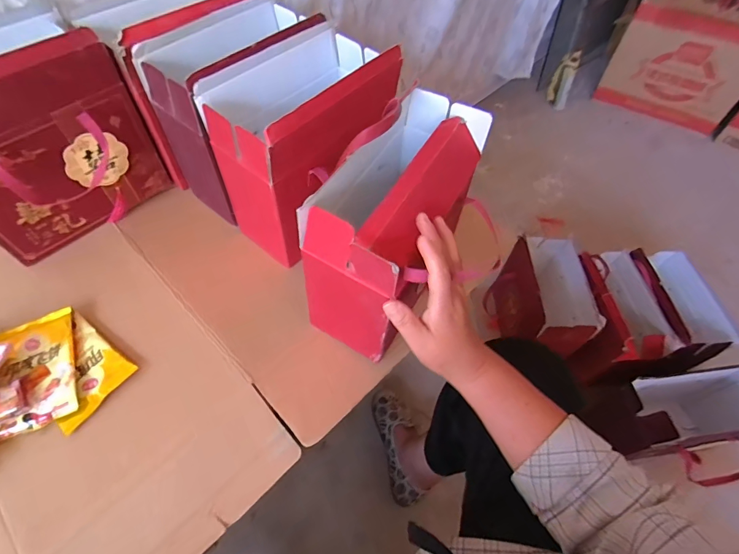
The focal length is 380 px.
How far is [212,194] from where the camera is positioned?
0.644 meters

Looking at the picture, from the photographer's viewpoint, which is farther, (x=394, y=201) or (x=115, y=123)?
(x=115, y=123)

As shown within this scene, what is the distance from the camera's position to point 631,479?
1.179 ft

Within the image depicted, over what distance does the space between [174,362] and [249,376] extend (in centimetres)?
10.6

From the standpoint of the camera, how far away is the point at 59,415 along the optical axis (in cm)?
46.2

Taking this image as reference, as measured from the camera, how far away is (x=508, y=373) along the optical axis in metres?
0.414

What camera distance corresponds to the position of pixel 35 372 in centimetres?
48.8

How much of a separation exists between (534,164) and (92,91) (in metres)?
1.440

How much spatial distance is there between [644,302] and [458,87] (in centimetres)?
105.9

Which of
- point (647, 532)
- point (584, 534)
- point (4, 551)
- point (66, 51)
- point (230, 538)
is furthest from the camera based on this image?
point (230, 538)

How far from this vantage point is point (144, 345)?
1.733 ft

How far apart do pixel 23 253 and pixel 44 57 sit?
0.932 feet

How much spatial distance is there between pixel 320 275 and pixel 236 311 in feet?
0.677

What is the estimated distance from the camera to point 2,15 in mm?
499

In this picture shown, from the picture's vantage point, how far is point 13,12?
506 mm

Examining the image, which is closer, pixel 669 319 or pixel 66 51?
pixel 66 51

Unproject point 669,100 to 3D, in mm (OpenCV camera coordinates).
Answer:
(1187, -698, 1547)

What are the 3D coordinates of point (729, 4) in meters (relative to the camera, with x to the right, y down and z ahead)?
(1.138, -0.863, 1.239)

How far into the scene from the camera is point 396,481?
83.8cm

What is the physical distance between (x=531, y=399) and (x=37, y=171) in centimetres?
70.2

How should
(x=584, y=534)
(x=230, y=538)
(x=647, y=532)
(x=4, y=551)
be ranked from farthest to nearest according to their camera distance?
1. (x=230, y=538)
2. (x=4, y=551)
3. (x=584, y=534)
4. (x=647, y=532)

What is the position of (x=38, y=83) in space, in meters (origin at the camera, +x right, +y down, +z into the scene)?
(-0.413, -0.242, 0.471)

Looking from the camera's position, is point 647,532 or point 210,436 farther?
point 210,436
